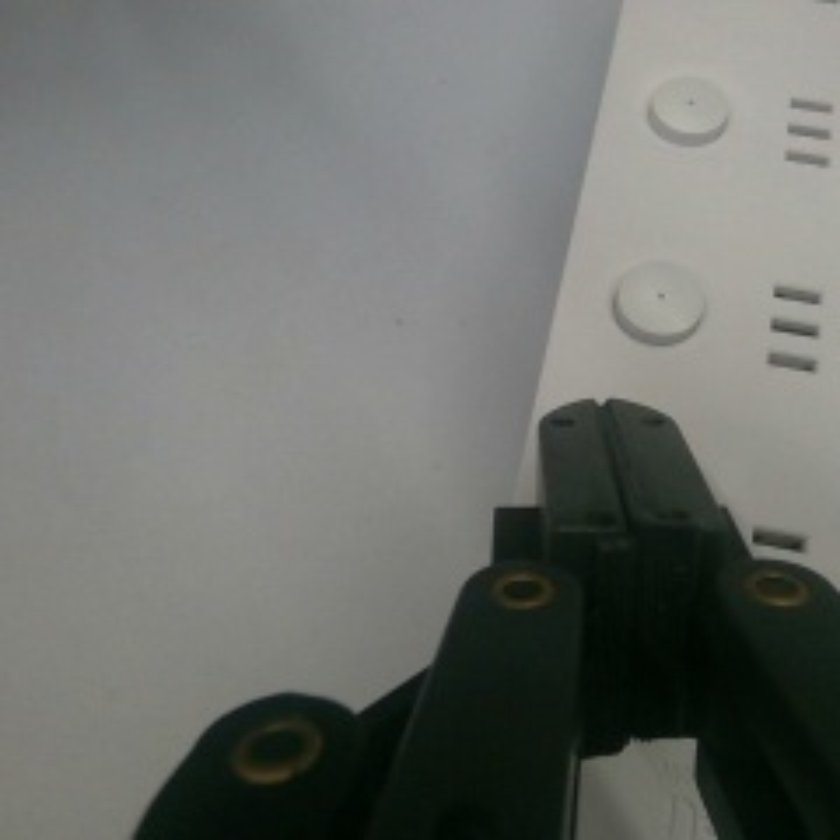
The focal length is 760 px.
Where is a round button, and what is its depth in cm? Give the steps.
Pixel: (659, 306)
Edge pixels: (614, 304), (705, 304)
Size in the image = 705 - 614 = 91 px
Real size: about 1.5 cm
Depth = focal length * real size / size in the image = 760 * 1.5 / 91 = 12.5 cm
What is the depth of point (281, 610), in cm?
13.7
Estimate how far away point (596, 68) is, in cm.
19.3
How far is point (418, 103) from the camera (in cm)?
18.7
